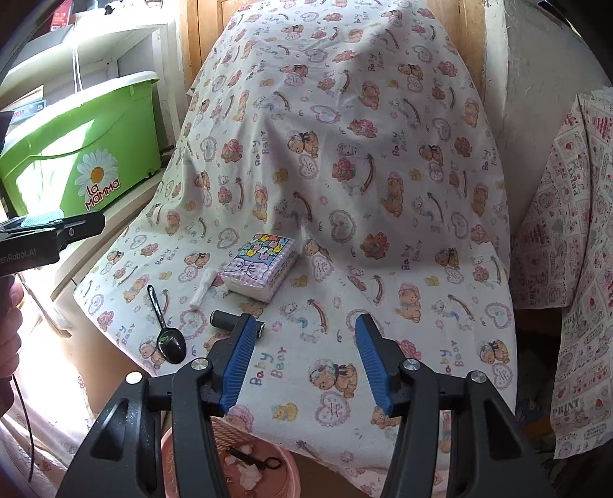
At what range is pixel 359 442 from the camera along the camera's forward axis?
4.90 inches

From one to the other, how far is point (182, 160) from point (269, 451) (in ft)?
1.998

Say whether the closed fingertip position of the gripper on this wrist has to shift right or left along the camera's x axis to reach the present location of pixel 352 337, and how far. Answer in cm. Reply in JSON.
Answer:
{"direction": "right", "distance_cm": 3.6}

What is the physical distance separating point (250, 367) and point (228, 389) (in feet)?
0.376

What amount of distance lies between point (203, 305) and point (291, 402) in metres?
0.132

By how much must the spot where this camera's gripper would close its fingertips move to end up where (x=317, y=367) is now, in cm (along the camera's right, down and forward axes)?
(0.7, 5.1, 4.4)

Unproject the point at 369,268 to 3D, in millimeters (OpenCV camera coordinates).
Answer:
(69, 11, 251)

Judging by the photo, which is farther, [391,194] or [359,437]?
[391,194]

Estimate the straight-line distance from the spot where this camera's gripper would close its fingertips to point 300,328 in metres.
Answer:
0.077

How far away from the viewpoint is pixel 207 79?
0.322 metres

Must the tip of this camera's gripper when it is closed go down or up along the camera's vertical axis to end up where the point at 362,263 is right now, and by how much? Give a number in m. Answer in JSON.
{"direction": "up", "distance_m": 0.031}

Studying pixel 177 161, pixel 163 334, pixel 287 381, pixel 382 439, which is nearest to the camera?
pixel 382 439

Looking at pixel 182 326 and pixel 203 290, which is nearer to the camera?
pixel 182 326

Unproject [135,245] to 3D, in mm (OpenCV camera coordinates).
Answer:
(-275, -21, 305)

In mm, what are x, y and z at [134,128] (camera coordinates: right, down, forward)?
(-393, -297, 368)

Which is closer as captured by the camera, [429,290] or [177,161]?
[429,290]

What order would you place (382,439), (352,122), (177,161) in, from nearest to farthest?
(382,439), (352,122), (177,161)

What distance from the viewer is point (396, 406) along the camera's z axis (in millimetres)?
61

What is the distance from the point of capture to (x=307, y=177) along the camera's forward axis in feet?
0.821

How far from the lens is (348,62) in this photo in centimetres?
21.9

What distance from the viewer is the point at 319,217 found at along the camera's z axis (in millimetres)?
265

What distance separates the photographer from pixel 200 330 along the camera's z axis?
20.0 cm

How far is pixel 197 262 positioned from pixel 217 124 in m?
0.187

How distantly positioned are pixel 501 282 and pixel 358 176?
21.5cm

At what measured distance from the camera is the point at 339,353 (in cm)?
18.1

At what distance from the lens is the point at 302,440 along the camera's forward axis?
129 mm

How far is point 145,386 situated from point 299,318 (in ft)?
0.518
